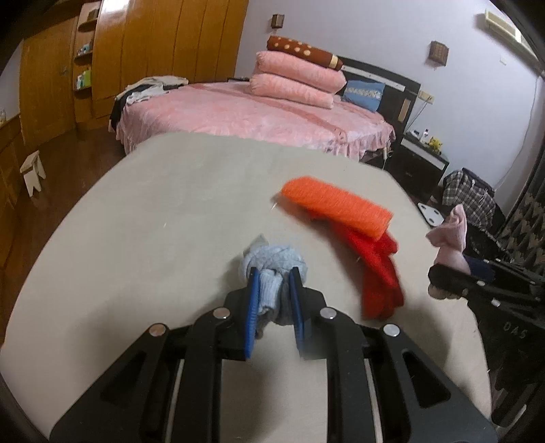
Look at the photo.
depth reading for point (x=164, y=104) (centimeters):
78.2
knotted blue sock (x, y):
(x=273, y=262)
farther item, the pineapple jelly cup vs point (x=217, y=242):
Not in the image
